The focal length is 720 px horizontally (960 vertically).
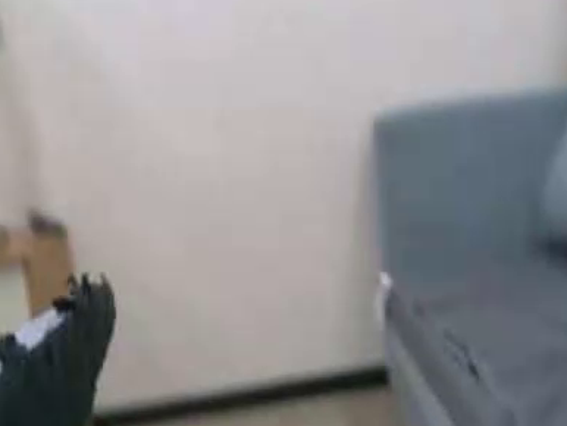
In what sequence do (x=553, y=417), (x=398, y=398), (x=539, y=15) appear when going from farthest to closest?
(x=539, y=15) > (x=398, y=398) > (x=553, y=417)

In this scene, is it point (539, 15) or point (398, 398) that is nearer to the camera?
point (398, 398)

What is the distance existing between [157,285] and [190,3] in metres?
0.557

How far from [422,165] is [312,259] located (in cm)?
37.2

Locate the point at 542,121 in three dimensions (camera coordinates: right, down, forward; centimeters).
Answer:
(64.5, -17.1, 174.5)

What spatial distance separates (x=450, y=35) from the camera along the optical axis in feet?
6.260

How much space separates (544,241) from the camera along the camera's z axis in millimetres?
1698

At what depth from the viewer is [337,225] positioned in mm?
1950

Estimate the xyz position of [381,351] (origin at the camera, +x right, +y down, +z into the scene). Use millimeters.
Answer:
(276, 293, 1973)

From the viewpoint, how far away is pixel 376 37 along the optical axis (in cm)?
190.9

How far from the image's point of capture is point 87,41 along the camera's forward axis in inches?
74.94

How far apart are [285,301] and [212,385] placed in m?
0.267

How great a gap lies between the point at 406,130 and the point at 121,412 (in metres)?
0.964

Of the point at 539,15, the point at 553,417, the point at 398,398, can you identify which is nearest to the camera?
the point at 553,417

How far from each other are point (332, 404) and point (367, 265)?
0.304 m

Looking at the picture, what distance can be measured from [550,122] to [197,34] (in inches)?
35.79

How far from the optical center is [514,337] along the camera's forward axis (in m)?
1.093

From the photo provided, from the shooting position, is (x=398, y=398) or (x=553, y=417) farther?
(x=398, y=398)

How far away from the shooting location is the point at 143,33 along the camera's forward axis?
1902mm

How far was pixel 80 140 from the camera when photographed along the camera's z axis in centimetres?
192.4

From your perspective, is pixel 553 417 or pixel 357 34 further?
pixel 357 34

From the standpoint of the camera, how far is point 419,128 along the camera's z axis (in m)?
1.779

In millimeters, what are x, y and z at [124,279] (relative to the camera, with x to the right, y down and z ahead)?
(-421, 138, 1955)
